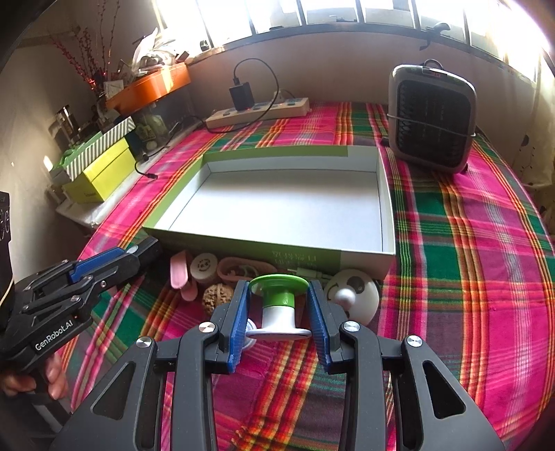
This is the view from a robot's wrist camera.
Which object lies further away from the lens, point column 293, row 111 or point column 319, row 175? point column 293, row 111
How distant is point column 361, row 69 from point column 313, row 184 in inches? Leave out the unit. 15.2
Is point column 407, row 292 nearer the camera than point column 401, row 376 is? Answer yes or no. no
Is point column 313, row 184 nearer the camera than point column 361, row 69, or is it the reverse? point column 313, row 184
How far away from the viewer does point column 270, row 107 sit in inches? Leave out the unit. 15.3
